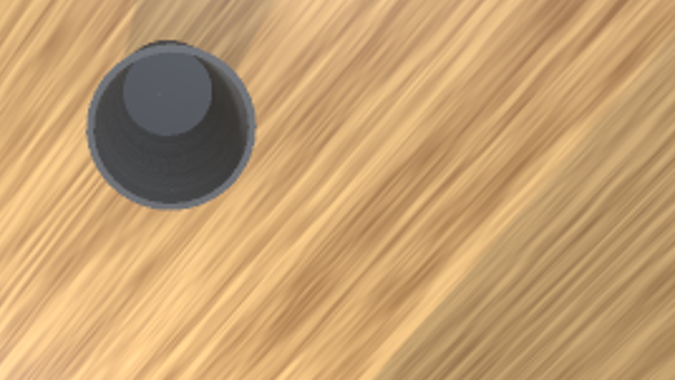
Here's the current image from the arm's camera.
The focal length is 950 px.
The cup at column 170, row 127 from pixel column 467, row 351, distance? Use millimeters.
199 millimeters or so.
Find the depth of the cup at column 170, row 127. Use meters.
Close to 0.447 meters.
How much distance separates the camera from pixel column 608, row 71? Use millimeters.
Close to 484 millimeters.
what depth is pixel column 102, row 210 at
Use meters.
Roughly 0.457 meters from the viewpoint.
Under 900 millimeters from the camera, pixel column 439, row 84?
yes
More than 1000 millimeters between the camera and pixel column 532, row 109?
no
